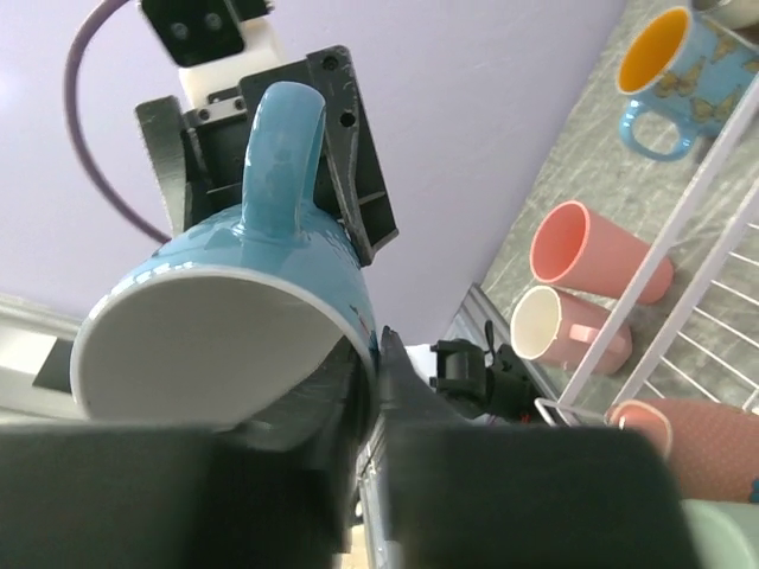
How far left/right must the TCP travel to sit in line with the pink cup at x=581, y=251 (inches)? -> Roughly 7.3 in to the right for the pink cup at x=581, y=251.
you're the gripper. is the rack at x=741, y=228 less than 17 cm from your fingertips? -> No
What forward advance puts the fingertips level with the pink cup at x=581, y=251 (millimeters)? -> The pink cup at x=581, y=251: 221 mm.
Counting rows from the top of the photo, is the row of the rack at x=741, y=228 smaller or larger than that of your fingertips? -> The row number is smaller for the rack at x=741, y=228.
